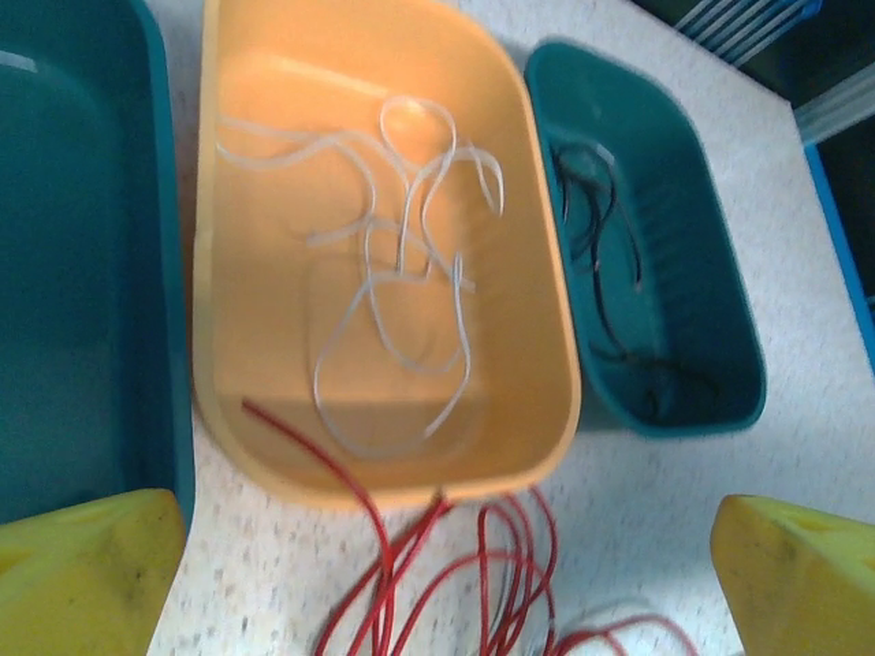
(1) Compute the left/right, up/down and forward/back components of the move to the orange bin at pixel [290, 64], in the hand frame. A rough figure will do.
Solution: left 0.08 m, up 0.07 m, forward 0.24 m
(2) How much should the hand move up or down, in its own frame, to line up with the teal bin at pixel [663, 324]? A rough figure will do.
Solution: down 0.10 m
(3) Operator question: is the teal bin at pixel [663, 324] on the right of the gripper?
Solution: yes
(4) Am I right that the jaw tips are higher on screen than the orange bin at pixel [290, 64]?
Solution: no
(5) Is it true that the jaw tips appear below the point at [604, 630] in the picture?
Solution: no
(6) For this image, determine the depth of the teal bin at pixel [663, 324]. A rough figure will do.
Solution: approx. 0.38 m
